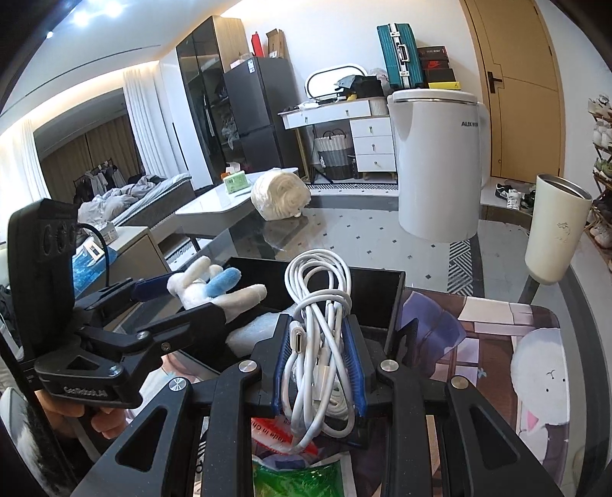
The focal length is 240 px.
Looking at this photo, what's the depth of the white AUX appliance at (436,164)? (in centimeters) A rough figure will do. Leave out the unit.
26
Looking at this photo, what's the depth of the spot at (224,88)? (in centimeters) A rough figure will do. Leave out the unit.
194
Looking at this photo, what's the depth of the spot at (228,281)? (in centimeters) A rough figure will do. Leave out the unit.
13
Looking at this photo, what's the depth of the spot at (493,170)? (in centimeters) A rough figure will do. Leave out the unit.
168
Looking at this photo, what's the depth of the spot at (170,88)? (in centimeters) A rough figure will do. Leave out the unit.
203
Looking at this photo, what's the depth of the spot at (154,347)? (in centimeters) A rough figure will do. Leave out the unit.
9
